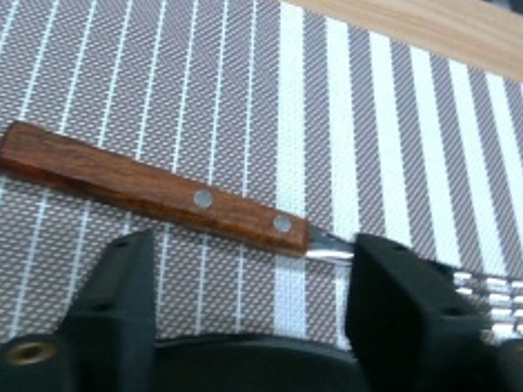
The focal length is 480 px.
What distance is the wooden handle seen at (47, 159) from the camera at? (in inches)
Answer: Maybe 6 inches.
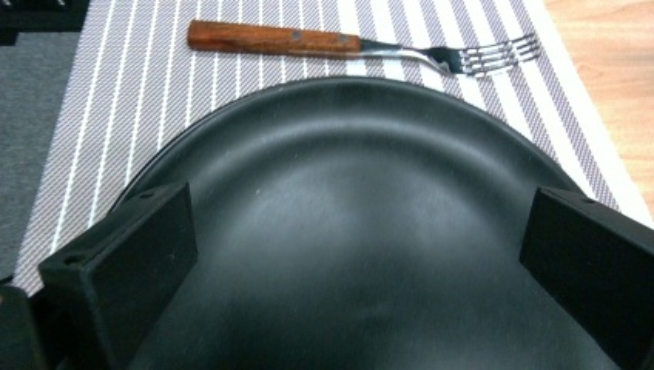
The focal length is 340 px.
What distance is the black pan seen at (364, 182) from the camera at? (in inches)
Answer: Maybe 6 inches.
